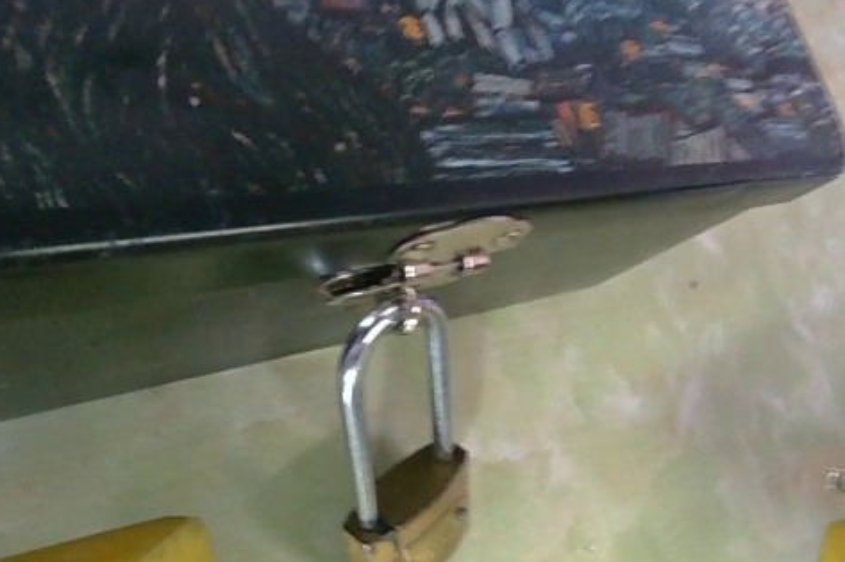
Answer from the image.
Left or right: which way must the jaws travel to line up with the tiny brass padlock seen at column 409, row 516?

left

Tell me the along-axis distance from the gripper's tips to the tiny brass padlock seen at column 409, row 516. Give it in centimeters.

2.9

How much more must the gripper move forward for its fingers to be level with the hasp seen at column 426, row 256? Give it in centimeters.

1.8

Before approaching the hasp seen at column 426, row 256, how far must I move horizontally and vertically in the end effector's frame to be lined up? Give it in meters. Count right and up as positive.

[-0.012, 0.030]

